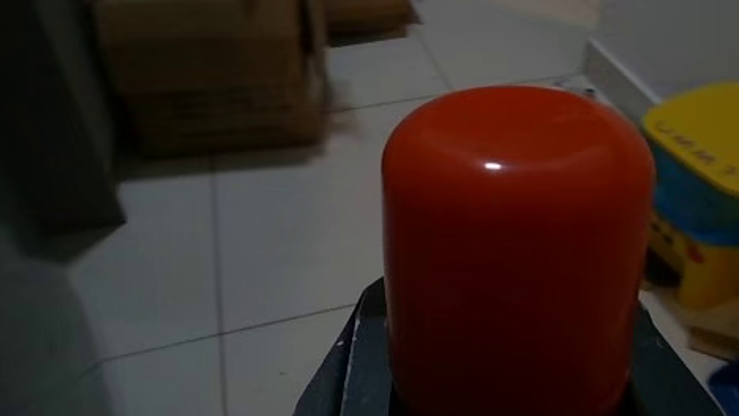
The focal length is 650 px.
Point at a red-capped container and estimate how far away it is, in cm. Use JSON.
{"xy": [517, 189], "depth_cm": 5.9}
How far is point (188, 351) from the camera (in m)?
0.943
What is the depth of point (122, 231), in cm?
112.6
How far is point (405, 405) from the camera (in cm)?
6.9
